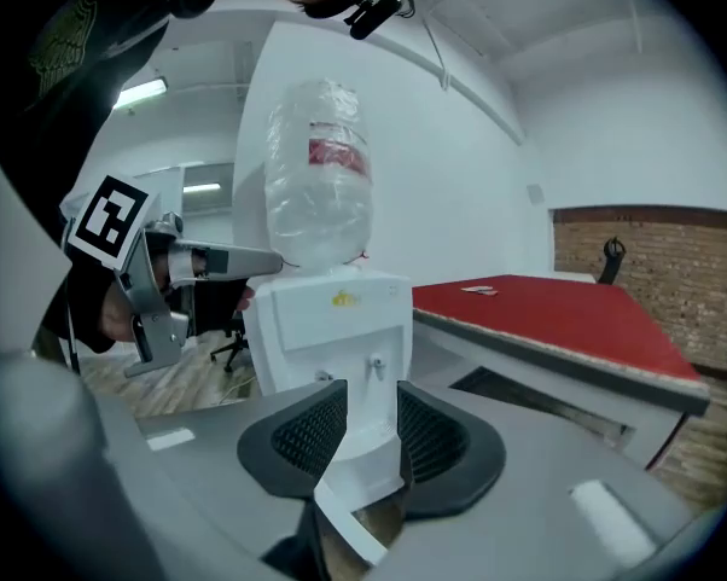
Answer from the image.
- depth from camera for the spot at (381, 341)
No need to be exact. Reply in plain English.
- It's about 37 centimeters away.
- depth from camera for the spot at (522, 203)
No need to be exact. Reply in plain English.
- It's about 114 centimeters away.
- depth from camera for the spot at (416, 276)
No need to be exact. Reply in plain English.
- It's about 75 centimeters away.
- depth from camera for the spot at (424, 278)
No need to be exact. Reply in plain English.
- It's about 78 centimeters away.
